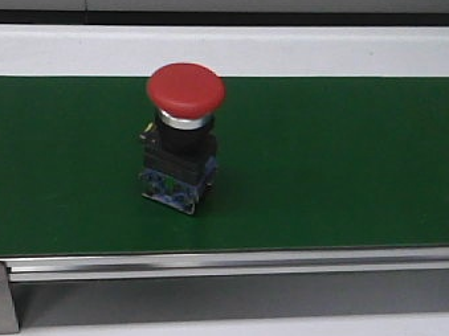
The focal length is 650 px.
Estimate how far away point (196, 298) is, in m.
0.421
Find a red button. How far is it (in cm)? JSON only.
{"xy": [186, 90], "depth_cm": 32.9}
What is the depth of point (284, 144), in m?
0.416
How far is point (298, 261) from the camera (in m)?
0.365
